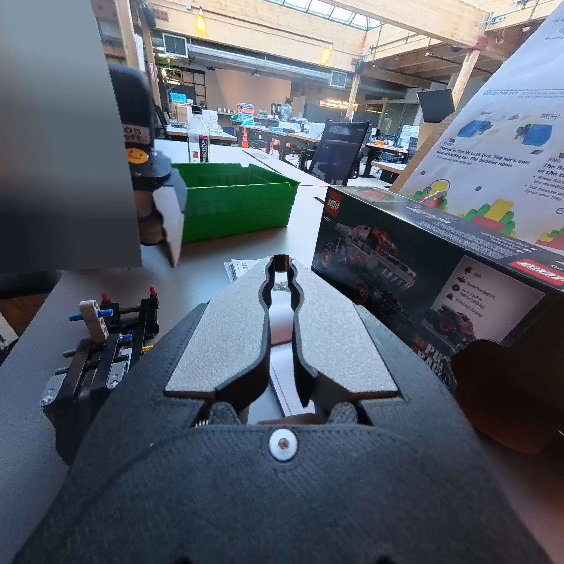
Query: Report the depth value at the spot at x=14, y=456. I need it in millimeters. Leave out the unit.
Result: 162
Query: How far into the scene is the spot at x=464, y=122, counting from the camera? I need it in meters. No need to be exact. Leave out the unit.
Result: 0.35
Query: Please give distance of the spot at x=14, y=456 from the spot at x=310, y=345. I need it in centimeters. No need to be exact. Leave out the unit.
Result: 23
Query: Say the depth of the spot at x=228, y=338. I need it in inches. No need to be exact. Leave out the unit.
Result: 3
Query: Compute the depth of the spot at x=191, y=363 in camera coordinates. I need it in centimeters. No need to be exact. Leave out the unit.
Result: 7
